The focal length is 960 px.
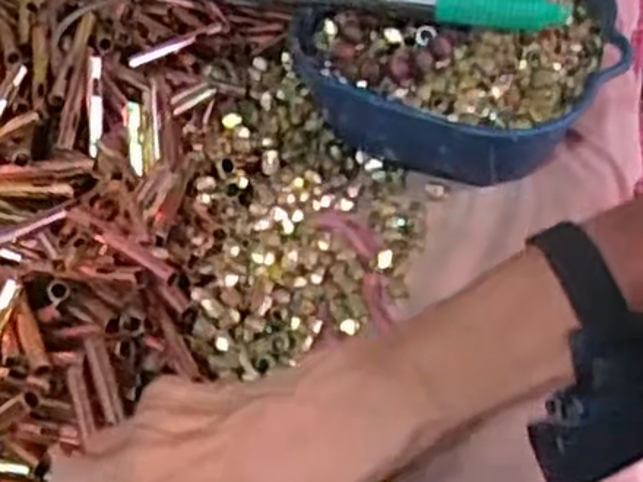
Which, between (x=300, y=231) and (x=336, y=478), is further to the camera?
(x=300, y=231)

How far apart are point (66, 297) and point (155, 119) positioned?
0.150 m

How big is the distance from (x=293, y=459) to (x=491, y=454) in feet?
0.425

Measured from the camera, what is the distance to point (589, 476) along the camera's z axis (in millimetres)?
444

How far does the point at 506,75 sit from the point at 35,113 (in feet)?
1.035

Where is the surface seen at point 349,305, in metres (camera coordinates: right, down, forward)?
(0.017, 0.039, 0.611)

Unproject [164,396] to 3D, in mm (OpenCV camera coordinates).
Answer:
(-72, 69, 444)

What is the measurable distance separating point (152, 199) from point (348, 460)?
25.8 cm

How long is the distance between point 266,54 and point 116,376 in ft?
1.112

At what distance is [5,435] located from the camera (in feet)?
1.831

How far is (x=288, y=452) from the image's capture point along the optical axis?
41.5 cm

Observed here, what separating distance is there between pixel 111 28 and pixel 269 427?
1.266ft

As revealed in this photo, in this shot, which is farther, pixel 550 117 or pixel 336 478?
pixel 550 117

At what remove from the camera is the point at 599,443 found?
0.440 m

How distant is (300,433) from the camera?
416 mm

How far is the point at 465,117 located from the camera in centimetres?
61.2

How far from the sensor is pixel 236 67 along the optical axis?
76.9 centimetres

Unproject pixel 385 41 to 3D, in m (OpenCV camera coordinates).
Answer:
(0.043, -0.139, 0.651)

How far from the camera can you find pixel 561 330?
1.345 ft

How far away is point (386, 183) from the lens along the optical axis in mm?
682
